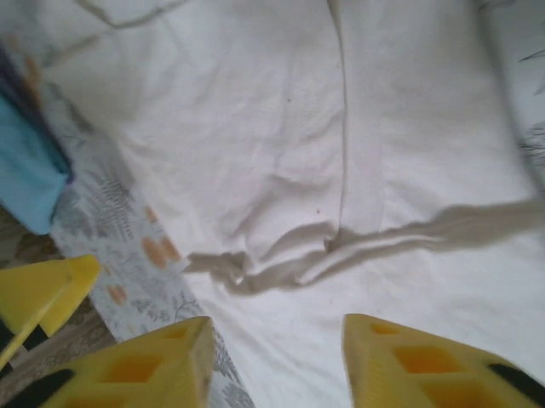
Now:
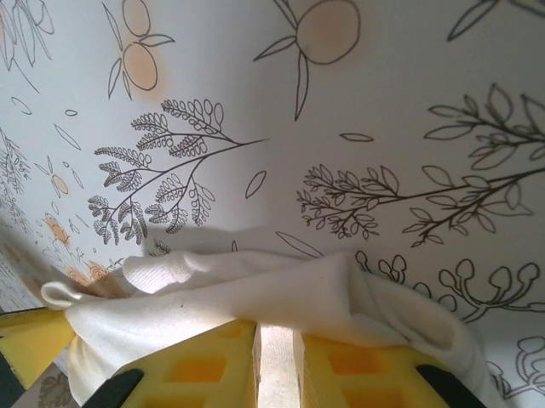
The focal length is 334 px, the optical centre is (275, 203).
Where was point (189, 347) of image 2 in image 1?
on the gripper
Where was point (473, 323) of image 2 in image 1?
out of view
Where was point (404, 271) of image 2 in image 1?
out of view
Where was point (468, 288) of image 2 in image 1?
out of view
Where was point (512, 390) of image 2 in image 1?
out of view
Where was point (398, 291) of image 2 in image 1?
out of view
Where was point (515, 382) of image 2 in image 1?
out of view
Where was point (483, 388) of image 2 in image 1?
out of view
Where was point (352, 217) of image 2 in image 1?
out of view
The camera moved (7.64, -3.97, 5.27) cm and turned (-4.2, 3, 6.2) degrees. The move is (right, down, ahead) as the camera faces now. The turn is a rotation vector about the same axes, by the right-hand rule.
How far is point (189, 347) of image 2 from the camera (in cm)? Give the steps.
Match in image 1: it moves with the camera, so can't triangulate
Depth by eye ≈ 7.2 cm
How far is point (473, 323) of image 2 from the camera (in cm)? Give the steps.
Match in image 1: out of view, so can't triangulate
Depth by eye ≈ 6.7 cm
